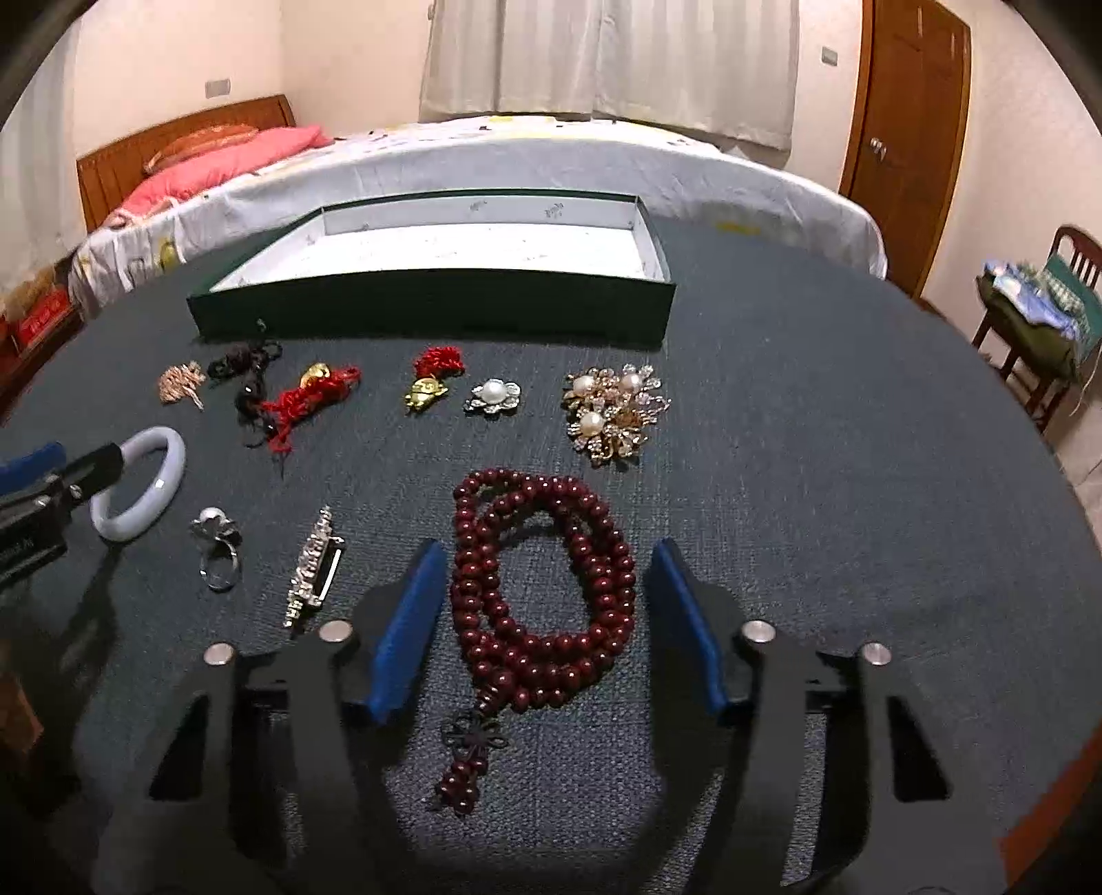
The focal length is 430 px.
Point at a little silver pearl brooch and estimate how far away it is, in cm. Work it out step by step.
Location: (495, 396)
Endpoints: (472, 393), (519, 401)
Span in pixels = sqrt((519 - 472)^2 + (401 - 393)^2) = 48 px
Physical span: about 2.0 cm
Distance = focal length * physical span / span in pixels = 430 * 2.0 / 48 = 17.9 cm
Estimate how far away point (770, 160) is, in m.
1.443
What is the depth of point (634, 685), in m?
0.099
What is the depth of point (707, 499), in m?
0.144
